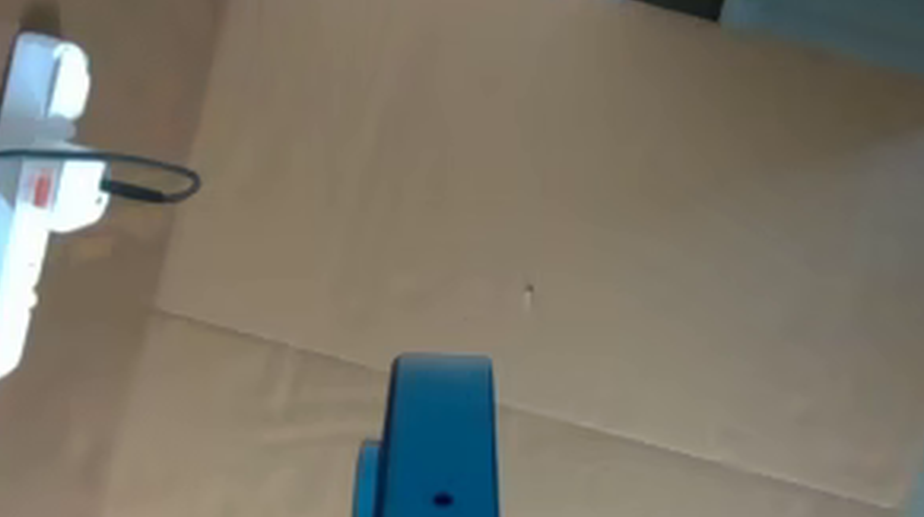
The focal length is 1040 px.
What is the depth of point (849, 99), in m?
0.974
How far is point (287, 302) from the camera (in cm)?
104.0
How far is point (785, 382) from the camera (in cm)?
100.5
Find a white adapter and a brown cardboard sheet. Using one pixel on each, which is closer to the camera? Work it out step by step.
White adapter: pixel (46, 195), depth ≈ 59.2 cm
Brown cardboard sheet: pixel (554, 179), depth ≈ 100.6 cm
Depths: 59.2 < 100.6
Closer: white adapter
